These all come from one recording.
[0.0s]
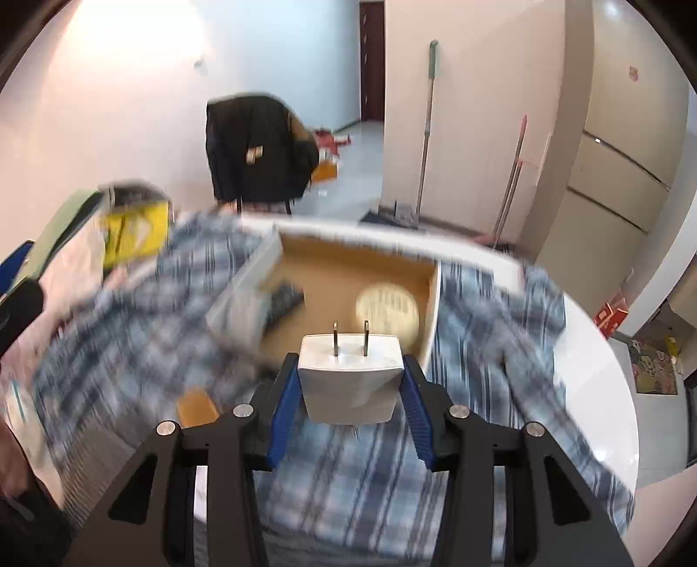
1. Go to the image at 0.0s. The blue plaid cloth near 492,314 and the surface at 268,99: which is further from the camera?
the surface at 268,99
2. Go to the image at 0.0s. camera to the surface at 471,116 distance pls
about 108.0 centimetres
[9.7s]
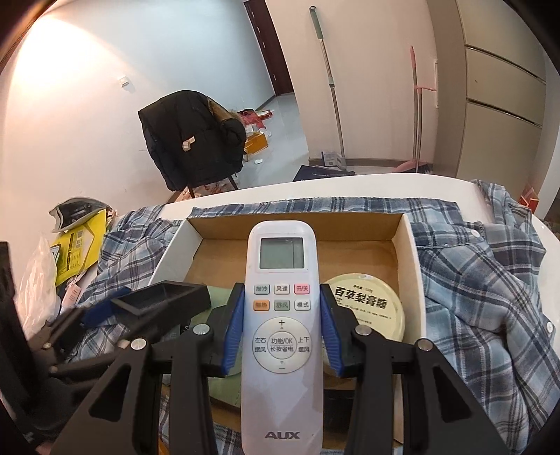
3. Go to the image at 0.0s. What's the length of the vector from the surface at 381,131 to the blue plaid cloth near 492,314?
about 388.4 centimetres
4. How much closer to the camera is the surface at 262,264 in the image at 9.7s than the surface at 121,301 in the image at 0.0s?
19.7 centimetres
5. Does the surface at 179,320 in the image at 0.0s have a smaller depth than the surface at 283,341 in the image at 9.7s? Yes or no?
no
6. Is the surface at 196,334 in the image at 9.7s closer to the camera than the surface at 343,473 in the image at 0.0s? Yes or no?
yes
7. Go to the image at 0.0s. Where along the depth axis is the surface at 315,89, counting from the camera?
about 244.2 centimetres
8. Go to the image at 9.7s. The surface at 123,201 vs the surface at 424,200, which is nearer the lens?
the surface at 424,200
